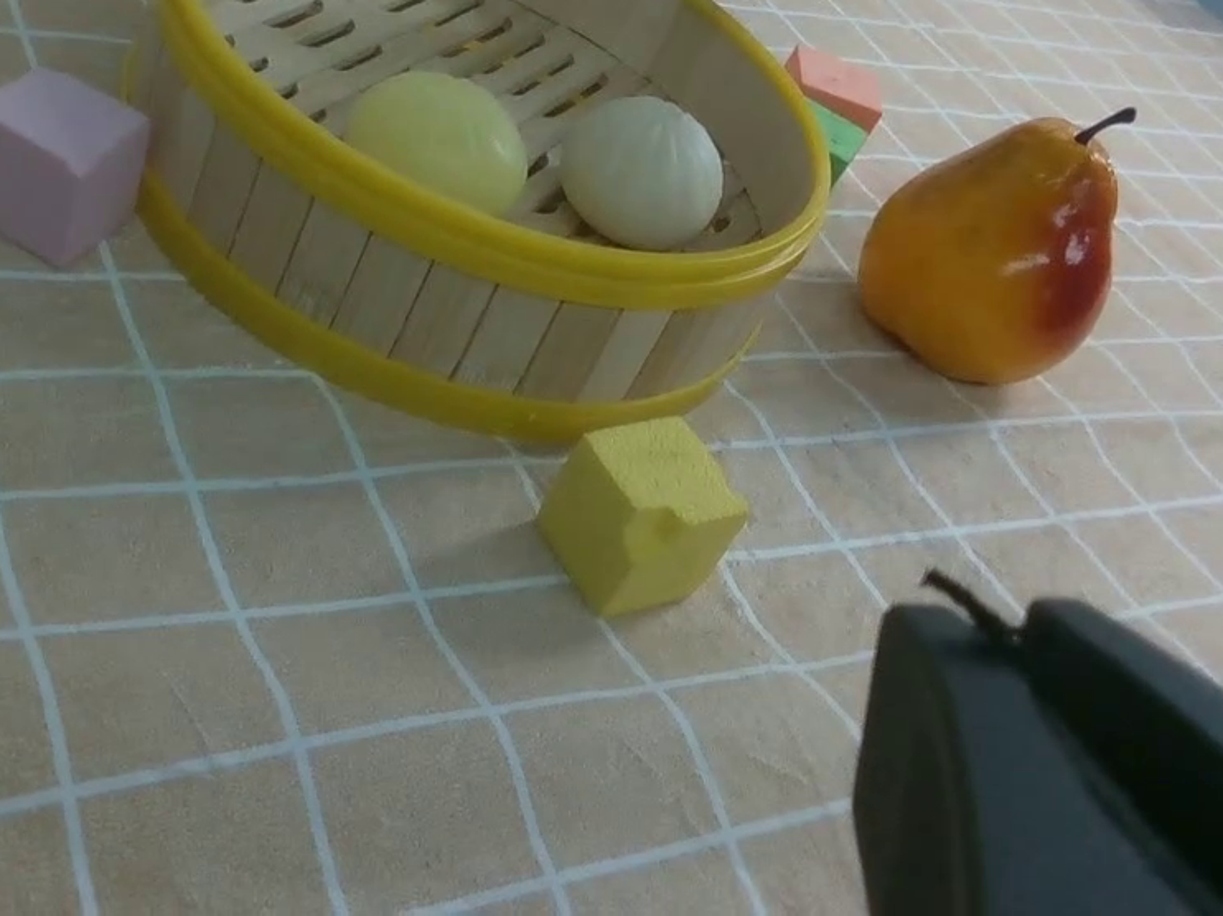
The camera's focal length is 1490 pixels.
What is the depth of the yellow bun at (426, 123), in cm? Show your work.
True size ≈ 5.3 cm
Edges: (366, 90), (526, 178)
Apparent size = sqrt((526 - 366)^2 + (178 - 90)^2) = 183 px
Distance = focal length * true size / apparent size = 1490 * 5.3 / 183 = 43.2 cm
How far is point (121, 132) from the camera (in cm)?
39.8
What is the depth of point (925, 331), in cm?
50.5
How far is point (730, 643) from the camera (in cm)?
38.4
